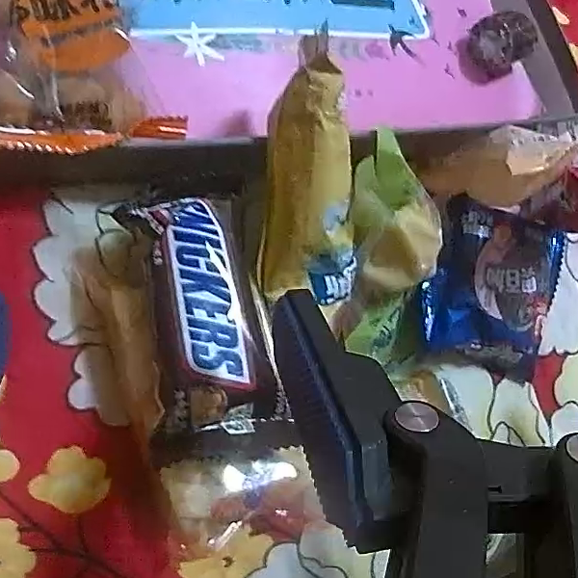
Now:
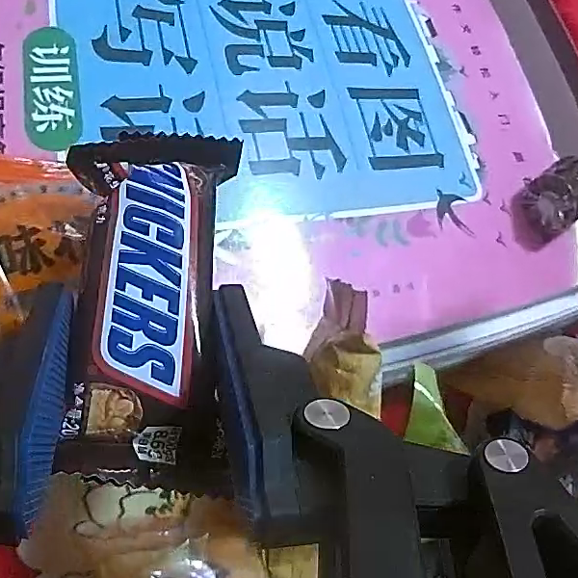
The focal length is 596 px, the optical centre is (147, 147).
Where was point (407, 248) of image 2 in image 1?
[366, 63]
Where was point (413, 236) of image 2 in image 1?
[370, 56]
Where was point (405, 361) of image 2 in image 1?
[368, 130]
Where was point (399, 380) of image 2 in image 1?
[364, 137]
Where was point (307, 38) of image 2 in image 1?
out of view
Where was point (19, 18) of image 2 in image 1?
out of view
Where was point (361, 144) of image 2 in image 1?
out of view
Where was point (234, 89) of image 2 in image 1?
out of view
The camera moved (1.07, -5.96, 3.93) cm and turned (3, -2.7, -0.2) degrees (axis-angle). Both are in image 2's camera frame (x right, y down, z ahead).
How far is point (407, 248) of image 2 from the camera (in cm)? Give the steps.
Same point in image 1: (366, 63)
Lens distortion: too large to triangulate
Depth by eye ≈ 20.2 cm
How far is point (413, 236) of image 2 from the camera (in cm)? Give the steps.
Same point in image 1: (370, 56)
Lens distortion: too large to triangulate
Depth by eye ≈ 20.4 cm
